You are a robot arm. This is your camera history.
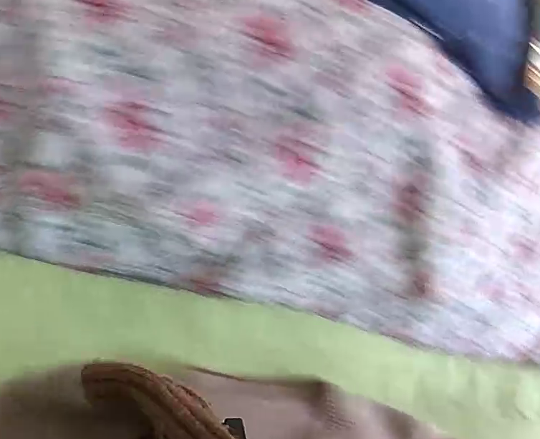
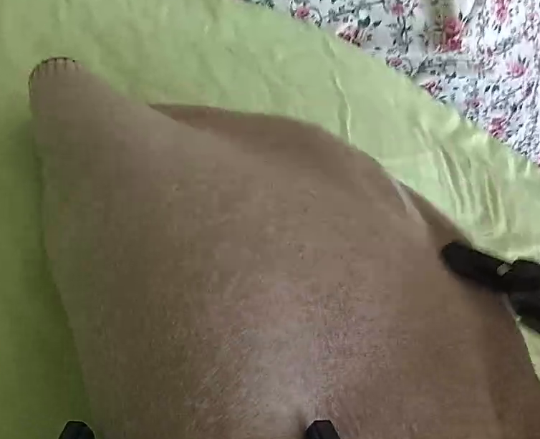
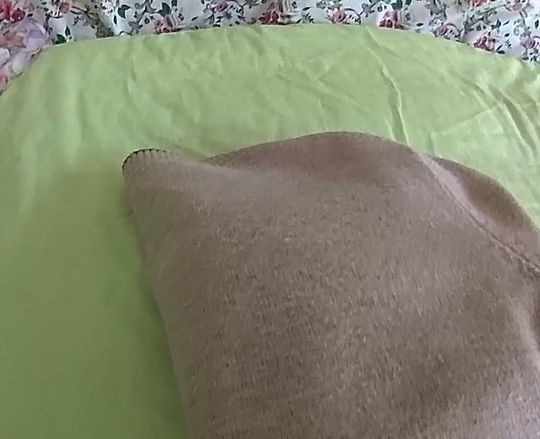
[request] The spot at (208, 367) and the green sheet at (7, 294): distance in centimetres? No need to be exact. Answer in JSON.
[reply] {"estimate_cm": 17}
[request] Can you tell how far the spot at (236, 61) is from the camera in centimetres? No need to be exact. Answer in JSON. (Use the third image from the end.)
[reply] {"estimate_cm": 36}
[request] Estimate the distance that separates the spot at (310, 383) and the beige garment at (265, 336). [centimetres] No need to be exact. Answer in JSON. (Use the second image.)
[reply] {"estimate_cm": 2}
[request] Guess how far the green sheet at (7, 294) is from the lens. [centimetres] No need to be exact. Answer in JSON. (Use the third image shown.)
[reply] {"estimate_cm": 25}
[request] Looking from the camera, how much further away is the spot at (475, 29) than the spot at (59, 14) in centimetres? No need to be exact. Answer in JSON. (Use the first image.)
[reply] {"estimate_cm": 16}
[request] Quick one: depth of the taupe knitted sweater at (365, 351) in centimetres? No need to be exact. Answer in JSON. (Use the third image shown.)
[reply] {"estimate_cm": 16}
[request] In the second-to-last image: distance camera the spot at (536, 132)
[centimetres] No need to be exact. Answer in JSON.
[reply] {"estimate_cm": 63}
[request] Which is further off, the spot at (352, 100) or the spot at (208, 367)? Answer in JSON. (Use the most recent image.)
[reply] {"estimate": "spot at (352, 100)"}
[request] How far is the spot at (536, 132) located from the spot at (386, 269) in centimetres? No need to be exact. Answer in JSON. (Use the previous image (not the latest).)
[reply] {"estimate_cm": 62}
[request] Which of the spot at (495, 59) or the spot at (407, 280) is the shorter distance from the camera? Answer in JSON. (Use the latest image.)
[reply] {"estimate": "spot at (407, 280)"}
